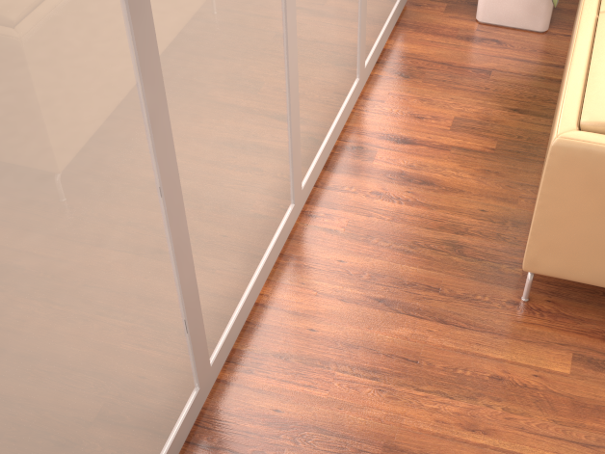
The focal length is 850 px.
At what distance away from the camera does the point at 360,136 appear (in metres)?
4.21

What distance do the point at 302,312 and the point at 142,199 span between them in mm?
1239

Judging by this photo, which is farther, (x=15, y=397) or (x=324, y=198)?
(x=324, y=198)

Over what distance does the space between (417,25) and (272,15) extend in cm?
224

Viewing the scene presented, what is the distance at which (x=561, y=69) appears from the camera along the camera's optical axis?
4.64 metres

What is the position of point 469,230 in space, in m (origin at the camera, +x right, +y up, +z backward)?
(0.73, -0.02, -3.68)

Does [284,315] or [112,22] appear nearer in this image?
[112,22]

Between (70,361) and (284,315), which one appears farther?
(284,315)

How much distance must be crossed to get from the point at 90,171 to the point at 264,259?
1486 millimetres

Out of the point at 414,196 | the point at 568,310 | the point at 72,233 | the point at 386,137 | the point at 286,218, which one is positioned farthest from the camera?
the point at 386,137

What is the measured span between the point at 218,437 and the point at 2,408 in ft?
4.02

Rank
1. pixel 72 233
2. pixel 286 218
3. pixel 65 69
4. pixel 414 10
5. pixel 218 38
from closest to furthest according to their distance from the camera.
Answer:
1. pixel 65 69
2. pixel 72 233
3. pixel 218 38
4. pixel 286 218
5. pixel 414 10

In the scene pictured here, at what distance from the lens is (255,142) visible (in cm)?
303

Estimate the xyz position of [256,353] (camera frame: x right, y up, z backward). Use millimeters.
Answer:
(-173, -476, -3200)

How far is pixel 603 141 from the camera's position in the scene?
9.25 feet

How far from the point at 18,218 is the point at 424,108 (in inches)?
116

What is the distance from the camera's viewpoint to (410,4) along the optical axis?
5.18 m

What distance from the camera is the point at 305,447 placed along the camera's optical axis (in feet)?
9.45

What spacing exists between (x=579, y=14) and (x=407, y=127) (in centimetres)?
106

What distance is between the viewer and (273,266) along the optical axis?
355 centimetres

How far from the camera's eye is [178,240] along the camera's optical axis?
2.52 m

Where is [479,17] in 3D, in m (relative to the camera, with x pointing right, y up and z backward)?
(1.03, 1.21, -5.00)

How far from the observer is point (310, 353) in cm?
319
